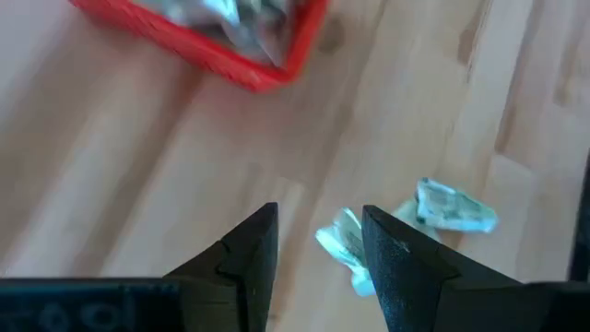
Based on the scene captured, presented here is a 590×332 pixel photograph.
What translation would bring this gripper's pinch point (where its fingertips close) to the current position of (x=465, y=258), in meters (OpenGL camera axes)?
(0.028, -0.001, 0.042)

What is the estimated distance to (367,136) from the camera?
0.692ft

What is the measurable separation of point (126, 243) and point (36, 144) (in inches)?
2.90

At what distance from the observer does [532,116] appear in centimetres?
24.9

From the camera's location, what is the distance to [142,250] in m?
0.17

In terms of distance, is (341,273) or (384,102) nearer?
(341,273)

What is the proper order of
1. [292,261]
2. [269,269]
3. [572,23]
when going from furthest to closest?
[572,23] > [292,261] > [269,269]

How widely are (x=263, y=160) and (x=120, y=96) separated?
0.09 m

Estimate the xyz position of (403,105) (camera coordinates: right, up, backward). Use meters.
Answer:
(0.079, 0.047, -0.221)

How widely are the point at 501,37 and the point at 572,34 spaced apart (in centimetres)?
8.3

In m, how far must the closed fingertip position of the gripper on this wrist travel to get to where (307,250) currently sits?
0.09

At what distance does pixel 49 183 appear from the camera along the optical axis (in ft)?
0.54

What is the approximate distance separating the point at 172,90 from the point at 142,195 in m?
0.07

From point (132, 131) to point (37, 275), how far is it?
0.296 ft

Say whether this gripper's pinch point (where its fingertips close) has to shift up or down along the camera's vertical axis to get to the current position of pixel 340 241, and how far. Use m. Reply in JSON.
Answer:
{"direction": "down", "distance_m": 0.027}

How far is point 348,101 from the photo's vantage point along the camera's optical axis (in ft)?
0.69

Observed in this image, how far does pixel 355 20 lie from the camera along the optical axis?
222 millimetres

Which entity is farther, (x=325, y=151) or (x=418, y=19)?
(x=418, y=19)

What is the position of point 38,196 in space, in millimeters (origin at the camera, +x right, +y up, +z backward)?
(-141, -15, -161)

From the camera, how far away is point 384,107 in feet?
0.71

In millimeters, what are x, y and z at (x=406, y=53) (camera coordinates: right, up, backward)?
(84, 88, -228)

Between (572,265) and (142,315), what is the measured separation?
319 mm

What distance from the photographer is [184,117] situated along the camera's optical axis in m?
0.18

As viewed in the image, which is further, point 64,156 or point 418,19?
point 418,19

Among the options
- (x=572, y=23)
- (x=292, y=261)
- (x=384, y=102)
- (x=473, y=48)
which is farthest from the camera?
(x=572, y=23)

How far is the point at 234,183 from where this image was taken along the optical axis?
186mm

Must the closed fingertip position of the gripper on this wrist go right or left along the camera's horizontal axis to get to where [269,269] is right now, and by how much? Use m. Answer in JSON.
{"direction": "left", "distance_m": 0.019}
